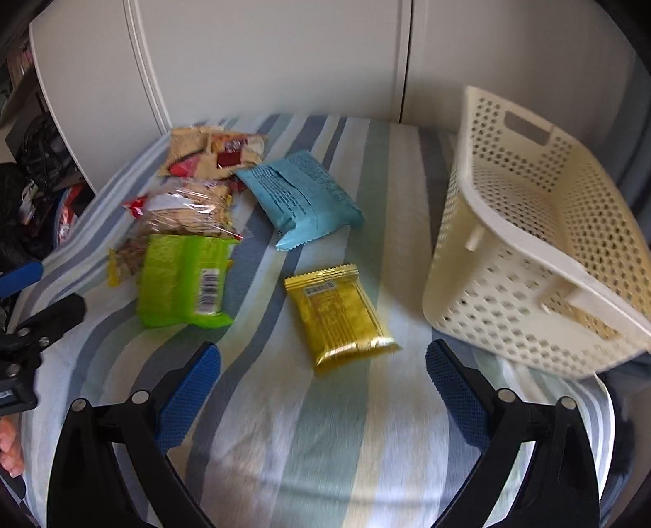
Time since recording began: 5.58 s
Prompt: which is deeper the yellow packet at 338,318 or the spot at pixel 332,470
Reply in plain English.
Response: Between the yellow packet at 338,318 and the spot at pixel 332,470, the one lying at greater depth is the yellow packet at 338,318.

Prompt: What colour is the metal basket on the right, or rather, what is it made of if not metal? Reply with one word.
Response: Plastic

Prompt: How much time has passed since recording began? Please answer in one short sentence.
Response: 5.58 s have passed since recording began.

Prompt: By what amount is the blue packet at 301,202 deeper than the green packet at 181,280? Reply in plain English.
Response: The distance from the camera to the blue packet at 301,202 minus the distance to the green packet at 181,280 comes out to 2.0 inches.

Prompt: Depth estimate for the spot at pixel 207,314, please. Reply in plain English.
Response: The spot at pixel 207,314 is at a depth of 5.6 inches.

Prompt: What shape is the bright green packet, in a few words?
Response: Roughly rectangular, slightly puffy

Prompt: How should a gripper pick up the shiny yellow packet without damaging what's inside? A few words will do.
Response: Gently, by its crimped edge

